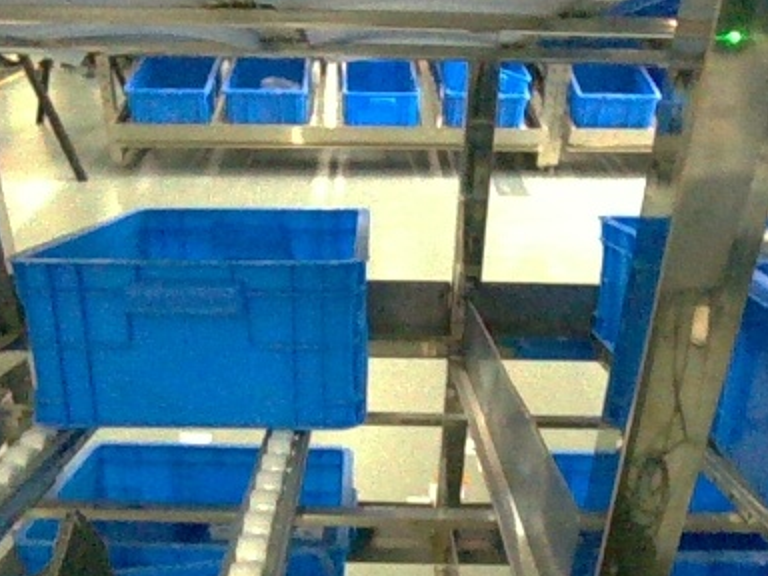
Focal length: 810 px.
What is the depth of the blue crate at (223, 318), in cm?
73.3
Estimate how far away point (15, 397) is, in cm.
117.7
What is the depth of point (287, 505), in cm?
66.5
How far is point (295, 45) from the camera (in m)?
0.775
